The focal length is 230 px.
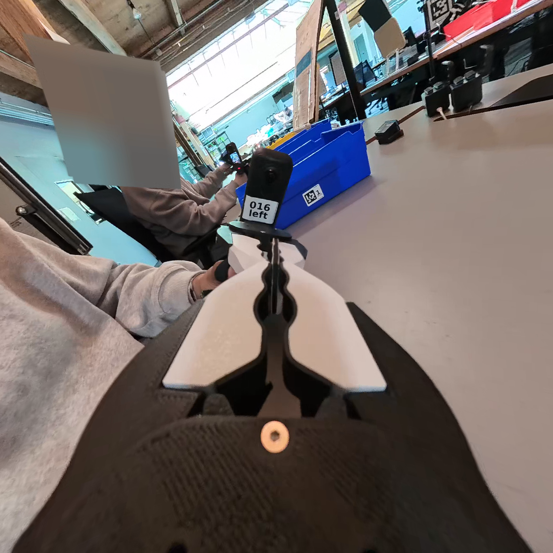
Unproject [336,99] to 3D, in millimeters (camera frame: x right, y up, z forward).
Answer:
(958, 2828, 3701)

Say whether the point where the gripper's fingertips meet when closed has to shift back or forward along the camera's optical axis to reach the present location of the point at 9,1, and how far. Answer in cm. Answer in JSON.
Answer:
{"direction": "forward", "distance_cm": 103.3}

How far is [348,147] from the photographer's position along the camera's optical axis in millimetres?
456

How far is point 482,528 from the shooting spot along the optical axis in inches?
1.61

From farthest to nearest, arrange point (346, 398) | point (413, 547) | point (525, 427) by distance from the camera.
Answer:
1. point (525, 427)
2. point (346, 398)
3. point (413, 547)

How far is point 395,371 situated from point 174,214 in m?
1.01

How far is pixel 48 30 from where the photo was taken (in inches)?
49.84

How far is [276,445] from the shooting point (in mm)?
54

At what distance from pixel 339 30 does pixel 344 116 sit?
10.594 ft

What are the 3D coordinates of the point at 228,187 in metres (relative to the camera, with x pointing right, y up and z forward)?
(-0.215, 0.403, 1.045)

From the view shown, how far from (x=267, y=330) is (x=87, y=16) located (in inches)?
198.17

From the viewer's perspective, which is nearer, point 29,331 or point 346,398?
point 346,398

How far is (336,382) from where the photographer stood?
0.07 m

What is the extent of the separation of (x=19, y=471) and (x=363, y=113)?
6.067ft

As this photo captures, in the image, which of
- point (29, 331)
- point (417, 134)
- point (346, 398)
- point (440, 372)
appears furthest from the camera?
point (417, 134)

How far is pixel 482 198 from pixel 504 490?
0.28 metres

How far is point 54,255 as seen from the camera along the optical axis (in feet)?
1.10

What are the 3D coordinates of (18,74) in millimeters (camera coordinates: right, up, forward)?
(-3552, 2786, 3199)

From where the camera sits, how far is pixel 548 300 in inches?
6.18

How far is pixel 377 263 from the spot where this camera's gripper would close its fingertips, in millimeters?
177

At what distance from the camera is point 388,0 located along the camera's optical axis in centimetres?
482.3

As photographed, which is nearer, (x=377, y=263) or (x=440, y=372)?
(x=440, y=372)

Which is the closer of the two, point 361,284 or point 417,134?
point 361,284

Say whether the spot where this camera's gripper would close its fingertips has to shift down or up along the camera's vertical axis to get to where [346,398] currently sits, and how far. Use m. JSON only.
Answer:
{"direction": "down", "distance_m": 0.040}

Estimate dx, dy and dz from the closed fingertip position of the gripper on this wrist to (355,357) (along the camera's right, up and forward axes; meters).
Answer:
(0.025, -0.033, -0.072)

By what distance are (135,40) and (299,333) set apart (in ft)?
22.35

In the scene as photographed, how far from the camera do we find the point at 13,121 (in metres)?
3.58
